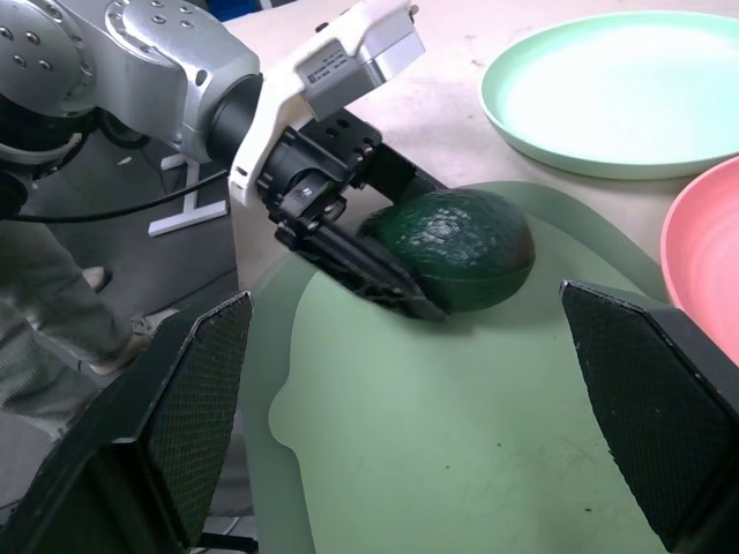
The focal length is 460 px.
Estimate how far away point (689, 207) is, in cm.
21.2
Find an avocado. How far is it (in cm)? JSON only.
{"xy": [465, 239], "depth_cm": 19.5}
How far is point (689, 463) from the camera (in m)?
0.063
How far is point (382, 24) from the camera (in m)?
0.162
